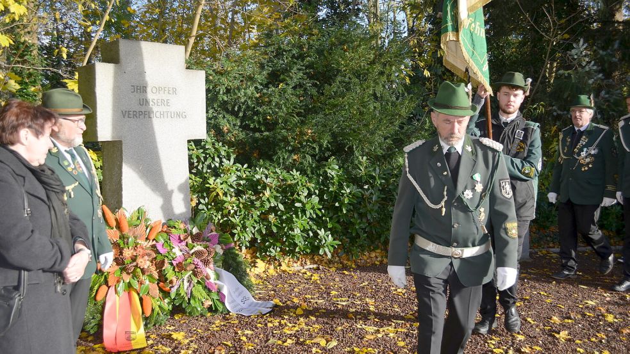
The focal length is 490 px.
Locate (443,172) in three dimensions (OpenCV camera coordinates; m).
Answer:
(0.74, -0.03, 2.84)

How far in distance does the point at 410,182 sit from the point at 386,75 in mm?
4946

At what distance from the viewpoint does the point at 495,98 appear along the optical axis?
30.9 ft

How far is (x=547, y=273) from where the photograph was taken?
6.08 metres

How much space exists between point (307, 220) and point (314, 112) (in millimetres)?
1934

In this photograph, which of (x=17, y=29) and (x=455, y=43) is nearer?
(x=455, y=43)

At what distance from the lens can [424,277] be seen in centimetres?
279

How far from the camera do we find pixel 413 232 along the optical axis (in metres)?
3.02

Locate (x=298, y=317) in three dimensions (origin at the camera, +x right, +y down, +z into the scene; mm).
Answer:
(-142, 1248, 4352)

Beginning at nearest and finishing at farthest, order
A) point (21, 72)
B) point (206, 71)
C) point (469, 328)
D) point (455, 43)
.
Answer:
point (469, 328)
point (455, 43)
point (206, 71)
point (21, 72)

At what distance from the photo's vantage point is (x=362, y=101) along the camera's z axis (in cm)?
688

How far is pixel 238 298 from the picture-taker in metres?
4.51

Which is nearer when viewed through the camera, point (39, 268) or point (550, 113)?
point (39, 268)

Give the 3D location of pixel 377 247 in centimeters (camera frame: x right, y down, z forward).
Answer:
(81, 92, 645)

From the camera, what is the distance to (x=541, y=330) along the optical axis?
418cm

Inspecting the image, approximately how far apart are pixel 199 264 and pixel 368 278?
2092 millimetres

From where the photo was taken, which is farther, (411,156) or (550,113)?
(550,113)

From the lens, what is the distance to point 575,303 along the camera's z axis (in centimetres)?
491

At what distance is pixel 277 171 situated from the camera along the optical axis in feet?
19.8

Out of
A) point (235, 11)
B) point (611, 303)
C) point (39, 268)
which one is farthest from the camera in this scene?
point (235, 11)

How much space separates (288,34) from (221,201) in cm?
321

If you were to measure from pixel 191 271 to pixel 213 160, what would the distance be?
208cm

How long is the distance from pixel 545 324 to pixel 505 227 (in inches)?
79.6
